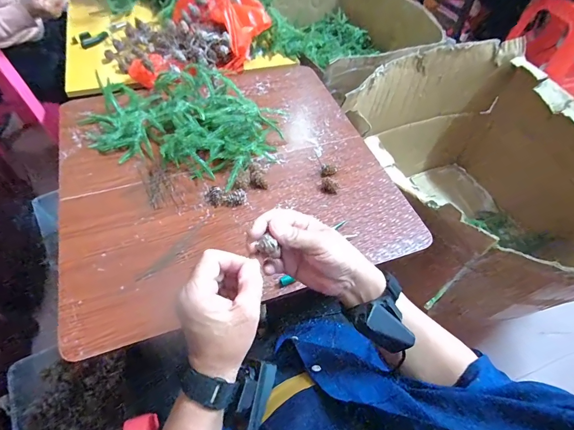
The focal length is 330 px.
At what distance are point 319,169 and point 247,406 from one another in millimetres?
436

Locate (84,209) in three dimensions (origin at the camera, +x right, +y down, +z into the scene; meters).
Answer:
(-0.337, -0.006, 0.552)

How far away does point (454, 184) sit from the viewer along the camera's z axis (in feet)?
4.289

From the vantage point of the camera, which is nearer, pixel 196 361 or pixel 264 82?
pixel 196 361

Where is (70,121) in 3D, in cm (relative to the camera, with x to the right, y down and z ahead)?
(-43.4, -18.4, 67.6)

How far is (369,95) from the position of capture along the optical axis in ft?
3.006

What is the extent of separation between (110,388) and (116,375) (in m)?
0.028

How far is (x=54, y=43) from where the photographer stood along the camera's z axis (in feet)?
3.471

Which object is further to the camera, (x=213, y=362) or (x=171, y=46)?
(x=171, y=46)

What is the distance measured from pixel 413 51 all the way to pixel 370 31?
512 millimetres

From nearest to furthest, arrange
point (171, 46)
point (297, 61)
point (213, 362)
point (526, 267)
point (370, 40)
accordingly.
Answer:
1. point (213, 362)
2. point (526, 267)
3. point (171, 46)
4. point (297, 61)
5. point (370, 40)

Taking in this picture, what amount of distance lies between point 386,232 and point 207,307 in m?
0.372

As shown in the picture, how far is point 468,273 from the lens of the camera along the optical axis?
649mm

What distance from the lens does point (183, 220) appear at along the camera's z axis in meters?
0.552

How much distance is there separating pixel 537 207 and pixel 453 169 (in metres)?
0.336

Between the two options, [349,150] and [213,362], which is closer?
[213,362]

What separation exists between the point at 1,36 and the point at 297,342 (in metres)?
1.052

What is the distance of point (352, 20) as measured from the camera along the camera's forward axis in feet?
4.694

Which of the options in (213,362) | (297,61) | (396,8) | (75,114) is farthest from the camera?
(396,8)

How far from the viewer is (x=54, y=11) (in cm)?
86.2

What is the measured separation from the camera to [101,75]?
0.856m

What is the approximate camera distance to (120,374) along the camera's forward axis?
29.87 inches

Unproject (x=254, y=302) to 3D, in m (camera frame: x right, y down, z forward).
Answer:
(-0.031, 0.086, 0.313)
